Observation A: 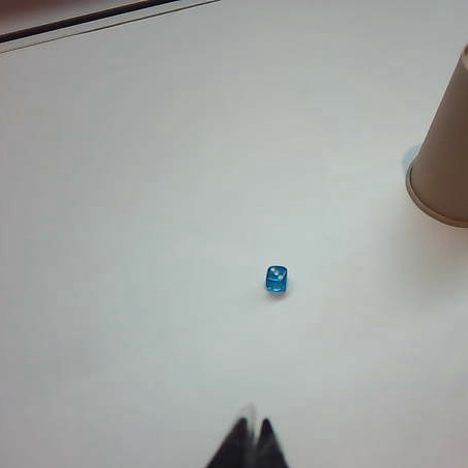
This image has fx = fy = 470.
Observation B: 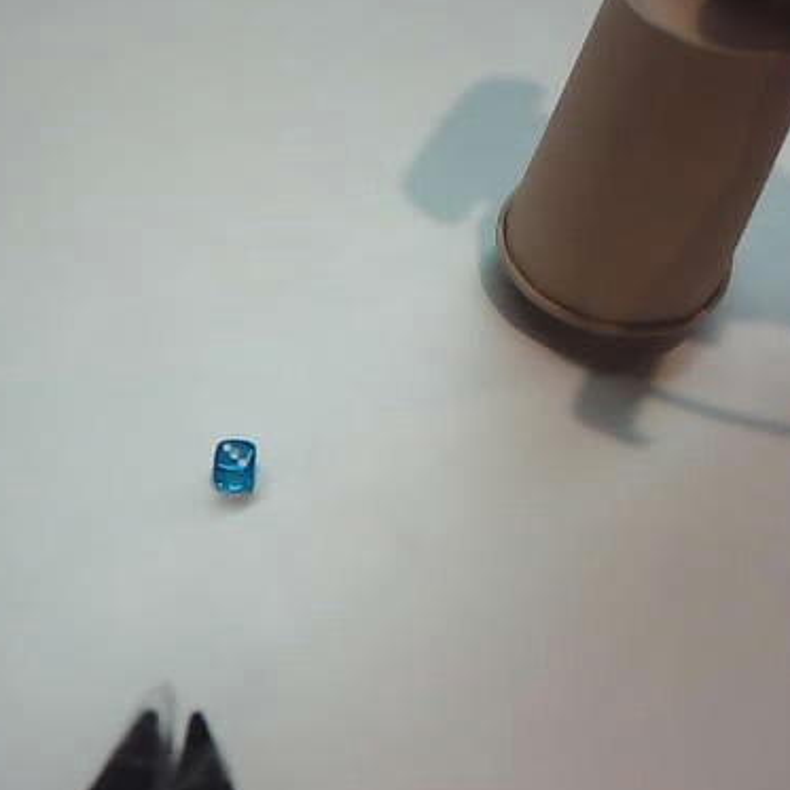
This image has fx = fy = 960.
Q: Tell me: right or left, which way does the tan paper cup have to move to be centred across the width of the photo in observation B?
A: Left.
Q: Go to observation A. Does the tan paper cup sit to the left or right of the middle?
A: Right.
